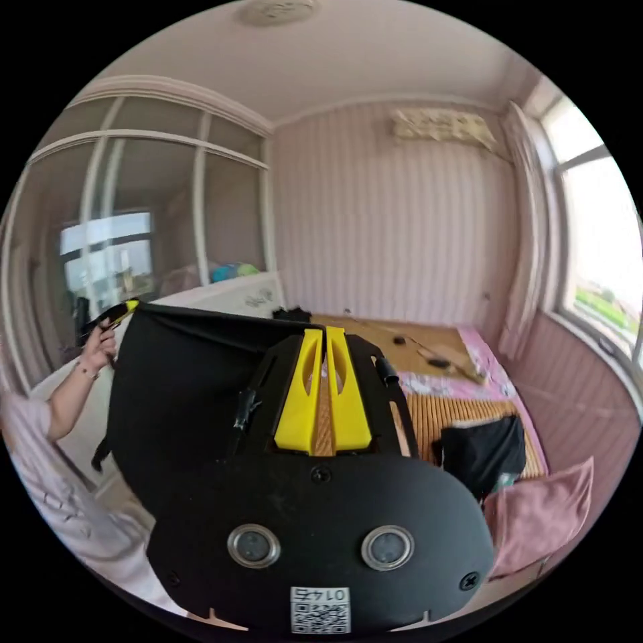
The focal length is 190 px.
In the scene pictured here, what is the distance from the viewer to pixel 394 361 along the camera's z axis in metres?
1.230

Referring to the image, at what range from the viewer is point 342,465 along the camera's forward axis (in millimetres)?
46

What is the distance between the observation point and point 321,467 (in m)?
0.046
